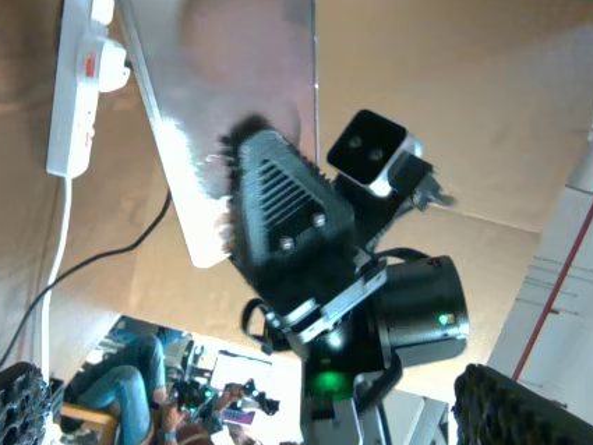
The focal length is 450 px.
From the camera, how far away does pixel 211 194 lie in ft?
0.70

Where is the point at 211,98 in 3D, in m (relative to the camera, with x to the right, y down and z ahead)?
(-0.035, -0.051, 0.184)

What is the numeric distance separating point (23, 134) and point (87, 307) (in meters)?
0.37

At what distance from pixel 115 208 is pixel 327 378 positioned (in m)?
0.52

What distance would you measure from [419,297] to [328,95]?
0.63 metres

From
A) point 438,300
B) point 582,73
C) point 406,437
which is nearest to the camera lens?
point 438,300

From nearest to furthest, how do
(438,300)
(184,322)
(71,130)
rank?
(438,300) → (71,130) → (184,322)

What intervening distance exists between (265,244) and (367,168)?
9.4 cm

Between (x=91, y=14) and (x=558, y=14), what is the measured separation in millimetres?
771

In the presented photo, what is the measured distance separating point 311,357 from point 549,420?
0.25 m

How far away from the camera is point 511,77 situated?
84.2cm

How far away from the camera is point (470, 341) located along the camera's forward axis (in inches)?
37.93

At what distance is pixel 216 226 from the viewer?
0.23 m

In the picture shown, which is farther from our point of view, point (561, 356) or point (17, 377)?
point (561, 356)

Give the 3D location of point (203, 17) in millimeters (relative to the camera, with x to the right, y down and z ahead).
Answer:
(-35, -76, 167)

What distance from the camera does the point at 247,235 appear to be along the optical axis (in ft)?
0.69

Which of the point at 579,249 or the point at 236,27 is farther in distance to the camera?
the point at 579,249

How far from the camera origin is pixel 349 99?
2.820 feet

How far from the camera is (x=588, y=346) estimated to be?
318.0 centimetres

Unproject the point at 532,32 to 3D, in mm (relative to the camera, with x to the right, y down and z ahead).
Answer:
(406, -330, 824)

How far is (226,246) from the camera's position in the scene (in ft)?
0.78

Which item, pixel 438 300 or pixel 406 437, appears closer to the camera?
pixel 438 300

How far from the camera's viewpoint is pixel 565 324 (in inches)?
124.66
